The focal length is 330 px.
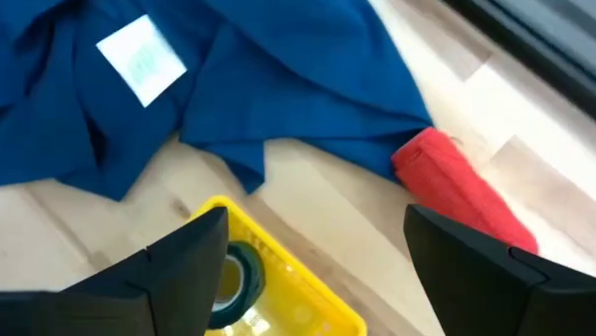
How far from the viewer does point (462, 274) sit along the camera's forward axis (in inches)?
3.14

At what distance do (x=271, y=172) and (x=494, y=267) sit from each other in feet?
0.625

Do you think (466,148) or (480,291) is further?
(466,148)

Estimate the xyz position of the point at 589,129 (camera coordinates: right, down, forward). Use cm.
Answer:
(23.1, -3.0, 25.9)

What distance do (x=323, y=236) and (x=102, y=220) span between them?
166 mm

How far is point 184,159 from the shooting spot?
0.251m

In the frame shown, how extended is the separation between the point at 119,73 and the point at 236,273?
131mm

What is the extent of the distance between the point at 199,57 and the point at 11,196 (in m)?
0.181

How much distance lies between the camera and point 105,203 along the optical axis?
24.4 cm

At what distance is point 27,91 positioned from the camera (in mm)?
220

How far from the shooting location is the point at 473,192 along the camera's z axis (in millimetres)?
210

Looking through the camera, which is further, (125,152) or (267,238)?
(125,152)

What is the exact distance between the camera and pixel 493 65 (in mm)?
271

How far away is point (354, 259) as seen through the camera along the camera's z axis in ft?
0.770

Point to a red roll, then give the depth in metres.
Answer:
(463, 195), 0.211 metres

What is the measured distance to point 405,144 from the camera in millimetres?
227

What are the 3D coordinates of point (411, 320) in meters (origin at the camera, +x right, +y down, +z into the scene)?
(0.079, 0.106, 0.226)
